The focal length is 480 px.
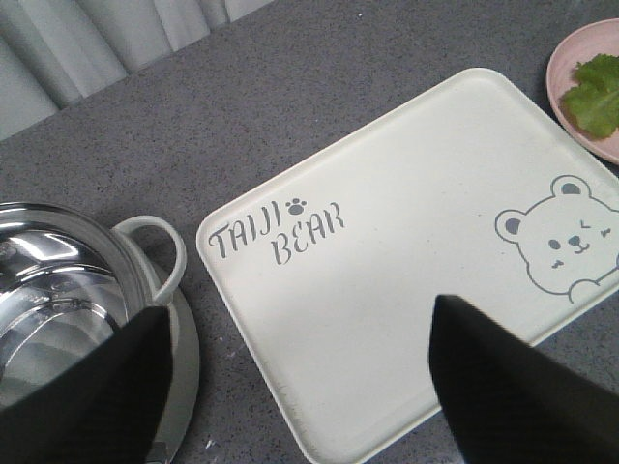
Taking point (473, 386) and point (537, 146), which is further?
point (537, 146)

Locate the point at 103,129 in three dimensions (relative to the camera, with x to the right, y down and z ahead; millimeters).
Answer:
(-237, -99, 584)

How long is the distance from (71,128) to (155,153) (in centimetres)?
12.3

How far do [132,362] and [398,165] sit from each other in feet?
1.44

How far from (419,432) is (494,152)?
0.926ft

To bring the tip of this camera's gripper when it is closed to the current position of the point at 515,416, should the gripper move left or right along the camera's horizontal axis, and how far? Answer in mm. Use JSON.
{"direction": "right", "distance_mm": 36}

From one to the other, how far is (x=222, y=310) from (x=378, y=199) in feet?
0.62

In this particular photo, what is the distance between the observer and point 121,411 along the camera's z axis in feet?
0.29

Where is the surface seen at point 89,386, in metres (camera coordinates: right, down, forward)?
(-0.034, 0.029, 0.079)

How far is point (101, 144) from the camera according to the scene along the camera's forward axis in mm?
574

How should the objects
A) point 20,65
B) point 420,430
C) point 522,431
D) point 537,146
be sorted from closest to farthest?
point 522,431 → point 420,430 → point 537,146 → point 20,65

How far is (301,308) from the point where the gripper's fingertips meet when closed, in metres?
0.33

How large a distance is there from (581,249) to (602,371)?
0.11 meters

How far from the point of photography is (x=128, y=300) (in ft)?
1.11

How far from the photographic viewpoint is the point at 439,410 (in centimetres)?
39.6

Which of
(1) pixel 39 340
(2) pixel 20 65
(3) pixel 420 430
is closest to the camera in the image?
(3) pixel 420 430

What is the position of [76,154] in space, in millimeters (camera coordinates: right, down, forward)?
(-262, -67, 571)

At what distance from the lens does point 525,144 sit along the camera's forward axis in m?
0.49

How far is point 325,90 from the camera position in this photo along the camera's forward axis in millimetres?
568

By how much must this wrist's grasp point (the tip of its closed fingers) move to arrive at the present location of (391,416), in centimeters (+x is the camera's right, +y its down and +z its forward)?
(7.6, 13.9, 27.5)

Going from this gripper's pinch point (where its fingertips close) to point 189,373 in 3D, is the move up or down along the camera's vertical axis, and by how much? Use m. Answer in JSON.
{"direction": "down", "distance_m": 0.101}

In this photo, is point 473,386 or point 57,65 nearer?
point 473,386

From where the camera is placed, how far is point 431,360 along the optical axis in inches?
4.75

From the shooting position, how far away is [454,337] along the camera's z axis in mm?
105

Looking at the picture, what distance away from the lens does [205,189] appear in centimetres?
52.4

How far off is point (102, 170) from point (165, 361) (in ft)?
1.60

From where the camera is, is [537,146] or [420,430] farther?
[537,146]
